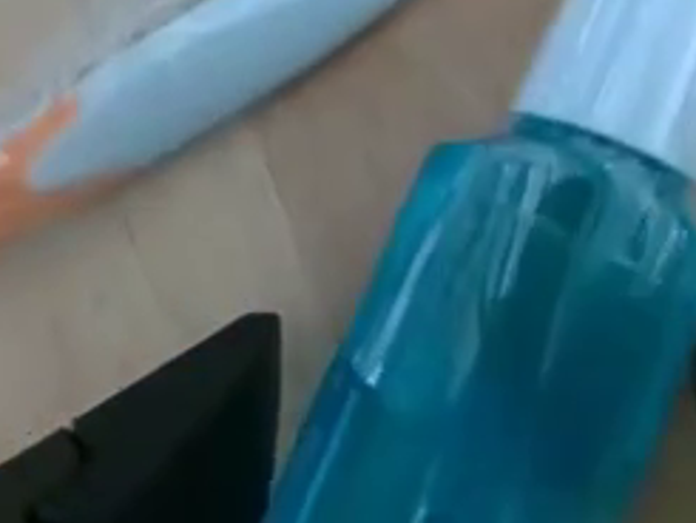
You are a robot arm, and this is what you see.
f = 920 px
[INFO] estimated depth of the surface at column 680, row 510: 3.8 in.
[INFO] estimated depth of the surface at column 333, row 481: 3.6 in.
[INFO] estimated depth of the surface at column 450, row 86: 4.0 in.
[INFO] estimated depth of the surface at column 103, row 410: 3.2 in.
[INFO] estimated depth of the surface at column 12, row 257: 4.4 in.
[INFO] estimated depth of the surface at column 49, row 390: 4.3 in.
